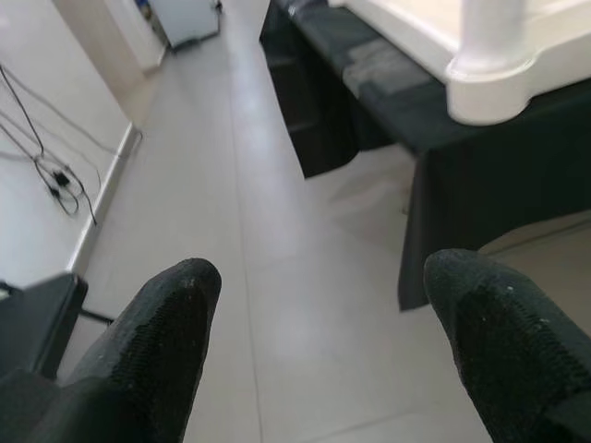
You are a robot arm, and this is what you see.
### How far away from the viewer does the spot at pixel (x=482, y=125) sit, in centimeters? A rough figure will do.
29

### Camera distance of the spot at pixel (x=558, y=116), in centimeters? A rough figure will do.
27

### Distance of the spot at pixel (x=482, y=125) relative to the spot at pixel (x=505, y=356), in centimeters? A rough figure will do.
26

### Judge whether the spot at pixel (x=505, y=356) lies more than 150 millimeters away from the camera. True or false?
False

